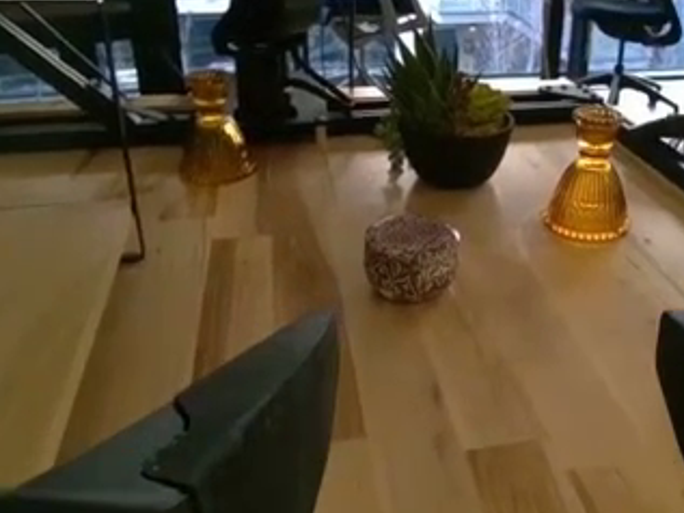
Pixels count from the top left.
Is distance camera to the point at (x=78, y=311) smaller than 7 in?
nope
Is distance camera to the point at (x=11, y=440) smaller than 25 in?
yep
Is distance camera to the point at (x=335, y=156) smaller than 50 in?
yep
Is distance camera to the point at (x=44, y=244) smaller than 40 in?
yep
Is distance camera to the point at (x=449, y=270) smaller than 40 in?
yep
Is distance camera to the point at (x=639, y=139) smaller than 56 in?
yep
